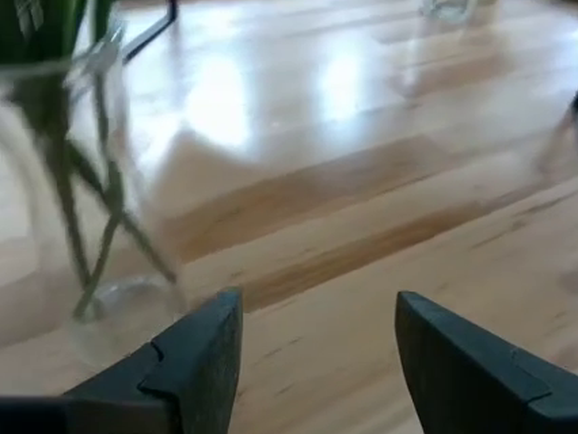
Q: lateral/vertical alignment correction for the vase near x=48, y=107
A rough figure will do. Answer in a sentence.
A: Relative to where the gripper currently aims, the vase near x=48, y=107 lies 0.07 metres to the left and 0.05 metres up.
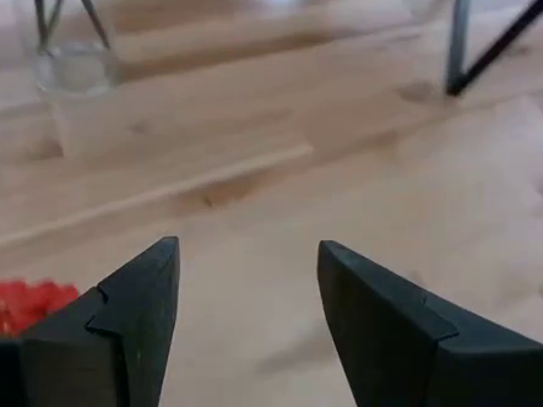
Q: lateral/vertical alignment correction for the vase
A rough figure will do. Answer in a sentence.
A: Relative to where the gripper currently aims, the vase lies 0.12 metres to the left and 0.07 metres up.
